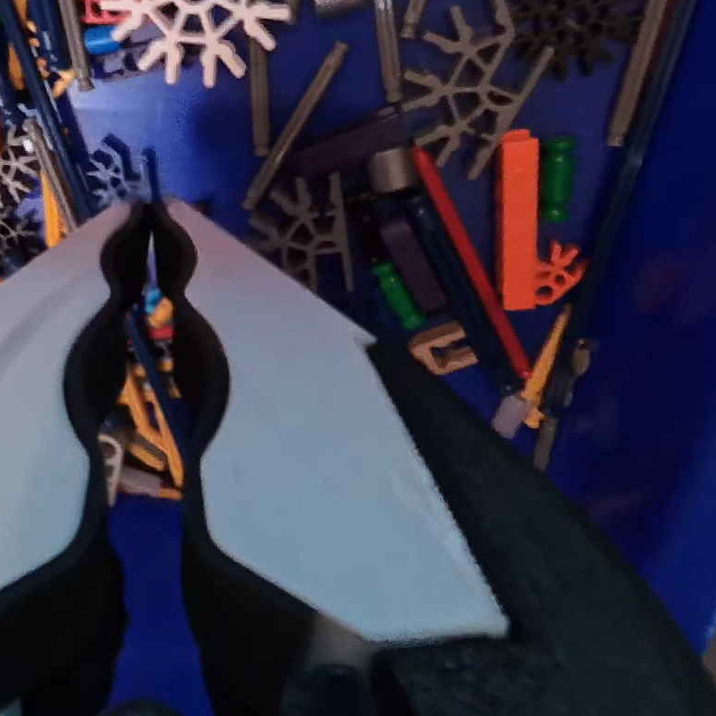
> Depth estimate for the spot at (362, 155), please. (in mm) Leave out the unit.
157
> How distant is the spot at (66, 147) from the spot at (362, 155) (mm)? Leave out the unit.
64
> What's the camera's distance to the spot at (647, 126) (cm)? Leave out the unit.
15.9
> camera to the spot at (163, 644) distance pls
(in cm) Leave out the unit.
18.0
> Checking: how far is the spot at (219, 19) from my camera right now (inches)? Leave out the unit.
5.7
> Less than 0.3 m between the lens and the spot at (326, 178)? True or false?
True.
